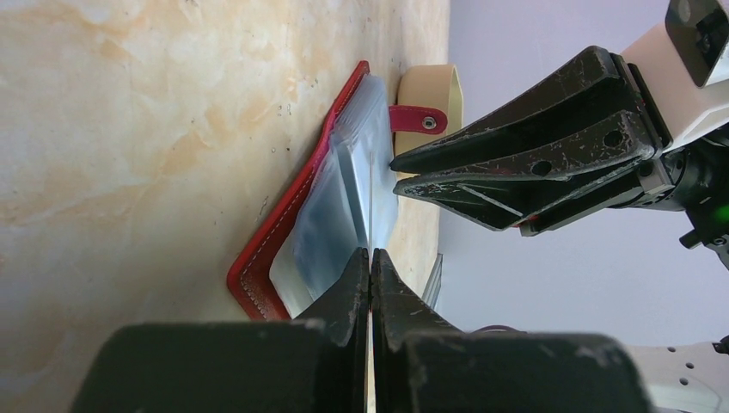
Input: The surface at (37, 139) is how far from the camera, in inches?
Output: 2.5 inches.
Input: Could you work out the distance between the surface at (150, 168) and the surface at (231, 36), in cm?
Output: 4.9 centimetres.
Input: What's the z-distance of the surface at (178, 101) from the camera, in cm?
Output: 9.3 centimetres.
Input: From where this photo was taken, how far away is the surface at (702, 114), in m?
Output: 0.160 metres.
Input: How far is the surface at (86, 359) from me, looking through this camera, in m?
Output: 0.075 metres.
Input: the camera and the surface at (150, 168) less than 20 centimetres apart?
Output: Yes.
